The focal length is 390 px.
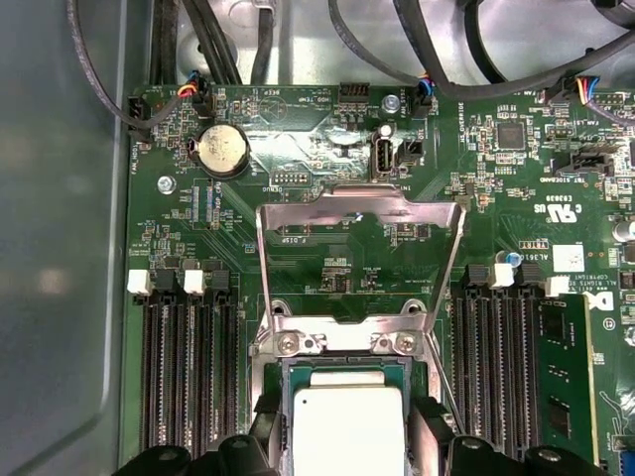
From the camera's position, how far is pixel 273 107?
0.17 metres

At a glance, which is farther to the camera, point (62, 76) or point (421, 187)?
point (421, 187)

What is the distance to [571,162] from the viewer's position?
0.516 ft

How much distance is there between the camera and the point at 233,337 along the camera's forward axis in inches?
6.17

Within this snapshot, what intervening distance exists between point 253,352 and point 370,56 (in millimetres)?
116

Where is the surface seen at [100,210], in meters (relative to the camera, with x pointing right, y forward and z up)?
(-0.082, 0.148, 0.013)

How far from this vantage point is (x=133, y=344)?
156mm

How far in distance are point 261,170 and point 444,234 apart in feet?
0.27

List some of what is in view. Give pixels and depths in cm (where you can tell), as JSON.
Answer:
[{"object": "socket", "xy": [283, 398], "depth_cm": 15.2}, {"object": "cover", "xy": [417, 207]}, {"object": "chip", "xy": [349, 427], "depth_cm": 14.8}]

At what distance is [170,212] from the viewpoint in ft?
0.53

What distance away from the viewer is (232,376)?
0.510 feet

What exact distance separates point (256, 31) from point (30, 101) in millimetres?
113

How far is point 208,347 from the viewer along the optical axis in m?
0.15

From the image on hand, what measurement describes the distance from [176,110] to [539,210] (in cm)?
16.0

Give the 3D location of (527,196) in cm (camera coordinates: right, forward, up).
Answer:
(9.0, 16.6, 2.0)

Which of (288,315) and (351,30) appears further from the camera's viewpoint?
(351,30)

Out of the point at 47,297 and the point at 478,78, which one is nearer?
the point at 47,297

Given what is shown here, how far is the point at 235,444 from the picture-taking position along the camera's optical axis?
102 millimetres
